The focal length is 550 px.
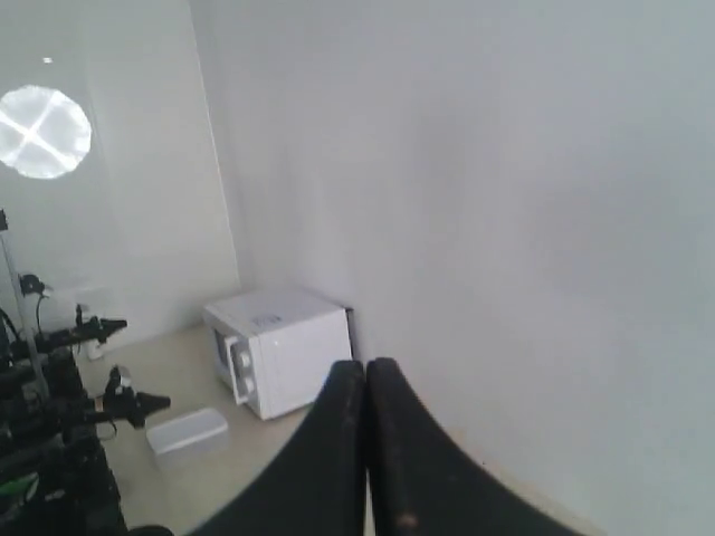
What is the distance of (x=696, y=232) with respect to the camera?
2.345 ft

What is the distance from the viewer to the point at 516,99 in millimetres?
919

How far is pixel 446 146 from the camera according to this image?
1.09m

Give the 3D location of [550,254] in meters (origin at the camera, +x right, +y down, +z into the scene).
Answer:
(0.329, 0.013, 0.929)

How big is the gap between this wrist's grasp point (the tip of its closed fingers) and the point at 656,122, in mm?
752

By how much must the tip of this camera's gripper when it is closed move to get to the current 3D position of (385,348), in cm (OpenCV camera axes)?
(8.4, 24.8, 138.5)

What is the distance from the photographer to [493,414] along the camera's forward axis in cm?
117.2

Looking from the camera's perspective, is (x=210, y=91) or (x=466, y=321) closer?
(x=466, y=321)

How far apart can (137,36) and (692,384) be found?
7.230 feet

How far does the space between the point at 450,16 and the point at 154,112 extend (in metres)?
1.60

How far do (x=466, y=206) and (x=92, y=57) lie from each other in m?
1.75

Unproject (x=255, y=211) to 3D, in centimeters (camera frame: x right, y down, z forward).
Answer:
(-38.8, -13.6, 214.8)

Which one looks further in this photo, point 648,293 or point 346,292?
point 346,292

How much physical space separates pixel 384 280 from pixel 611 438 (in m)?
0.66

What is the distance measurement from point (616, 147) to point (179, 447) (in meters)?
1.16

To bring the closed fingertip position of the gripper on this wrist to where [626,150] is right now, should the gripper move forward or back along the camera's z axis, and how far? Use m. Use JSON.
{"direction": "forward", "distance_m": 0.653}

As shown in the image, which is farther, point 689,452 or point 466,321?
point 466,321

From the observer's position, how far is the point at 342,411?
0.09 meters

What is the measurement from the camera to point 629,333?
0.83m

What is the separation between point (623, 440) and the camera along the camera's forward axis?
0.89 metres

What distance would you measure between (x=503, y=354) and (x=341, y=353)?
613 mm

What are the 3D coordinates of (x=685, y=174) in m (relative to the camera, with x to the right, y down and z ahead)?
(0.423, -0.092, 0.711)

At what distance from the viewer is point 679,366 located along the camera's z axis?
77.7 centimetres

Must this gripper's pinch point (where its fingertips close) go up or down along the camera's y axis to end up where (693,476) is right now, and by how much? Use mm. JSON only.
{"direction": "down", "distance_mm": 298}

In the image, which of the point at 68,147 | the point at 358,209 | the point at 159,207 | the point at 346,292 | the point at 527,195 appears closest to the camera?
the point at 527,195

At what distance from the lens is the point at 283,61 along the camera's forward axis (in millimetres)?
1640

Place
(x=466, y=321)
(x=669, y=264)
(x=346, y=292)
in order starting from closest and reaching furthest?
(x=669, y=264) < (x=466, y=321) < (x=346, y=292)
